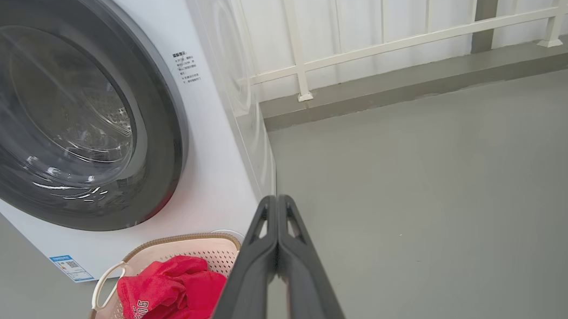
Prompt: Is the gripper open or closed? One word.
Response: Closed

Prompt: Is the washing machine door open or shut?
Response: It's shut.

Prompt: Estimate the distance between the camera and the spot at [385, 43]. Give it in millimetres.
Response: Close to 1342 millimeters.

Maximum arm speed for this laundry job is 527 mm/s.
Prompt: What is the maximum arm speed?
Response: The maximum arm speed is 527 mm/s.

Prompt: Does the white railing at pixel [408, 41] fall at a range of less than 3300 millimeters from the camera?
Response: Yep

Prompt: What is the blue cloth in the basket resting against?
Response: The cloth is red, not blue.

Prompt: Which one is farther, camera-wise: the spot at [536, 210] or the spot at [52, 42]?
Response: Farther: the spot at [536, 210]

